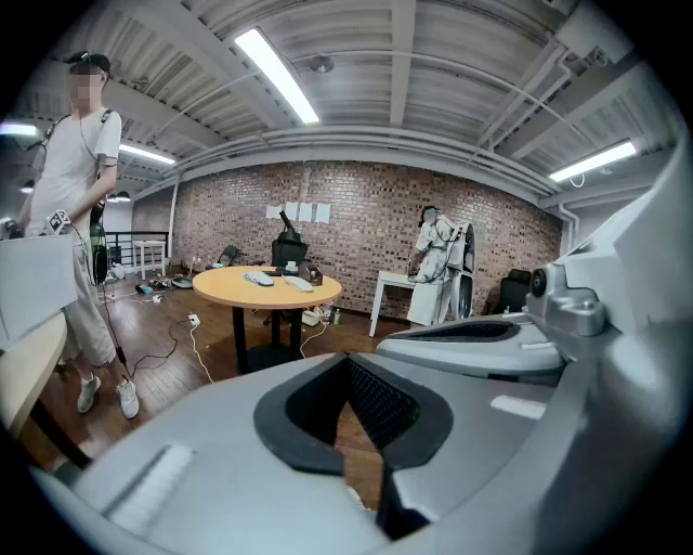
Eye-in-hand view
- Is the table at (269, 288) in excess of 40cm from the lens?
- yes
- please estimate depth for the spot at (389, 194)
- 220cm
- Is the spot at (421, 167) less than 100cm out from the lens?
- no
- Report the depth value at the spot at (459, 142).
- 144cm
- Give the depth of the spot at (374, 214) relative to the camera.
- 228cm
